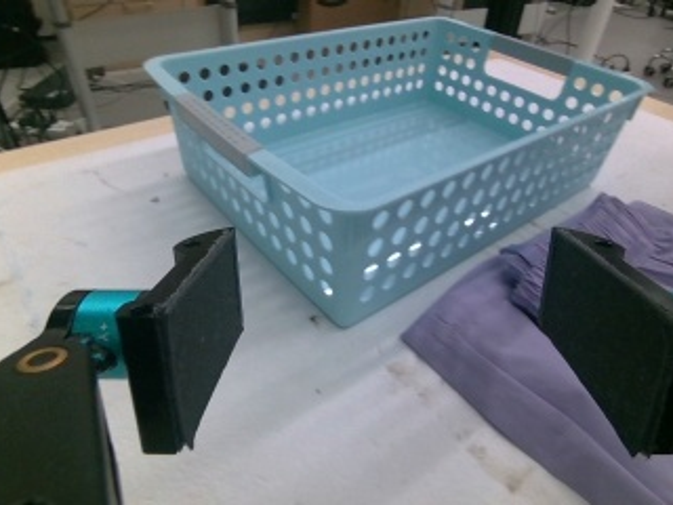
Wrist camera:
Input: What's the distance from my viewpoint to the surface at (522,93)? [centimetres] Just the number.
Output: 39.1
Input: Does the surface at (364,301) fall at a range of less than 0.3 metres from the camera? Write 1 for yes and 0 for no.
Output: 1
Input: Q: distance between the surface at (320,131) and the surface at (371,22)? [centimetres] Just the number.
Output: 244.5
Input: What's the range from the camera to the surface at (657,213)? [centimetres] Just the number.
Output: 31.9
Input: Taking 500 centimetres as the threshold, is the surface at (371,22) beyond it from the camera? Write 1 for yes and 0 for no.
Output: 0
